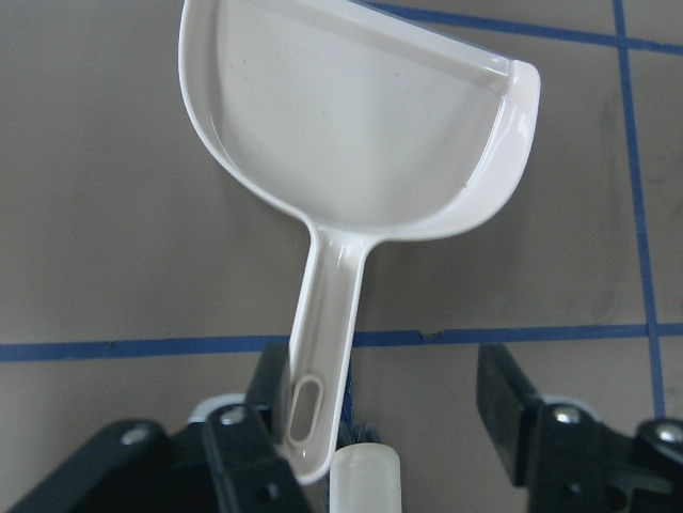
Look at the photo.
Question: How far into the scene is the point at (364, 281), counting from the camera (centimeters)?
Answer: 33.2

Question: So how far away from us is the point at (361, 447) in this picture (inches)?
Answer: 11.4

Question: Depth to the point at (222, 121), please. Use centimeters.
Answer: 31.4

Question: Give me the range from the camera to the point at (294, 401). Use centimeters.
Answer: 18.2

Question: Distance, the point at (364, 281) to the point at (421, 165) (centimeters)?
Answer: 8.9

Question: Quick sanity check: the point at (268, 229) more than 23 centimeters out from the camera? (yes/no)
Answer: Yes

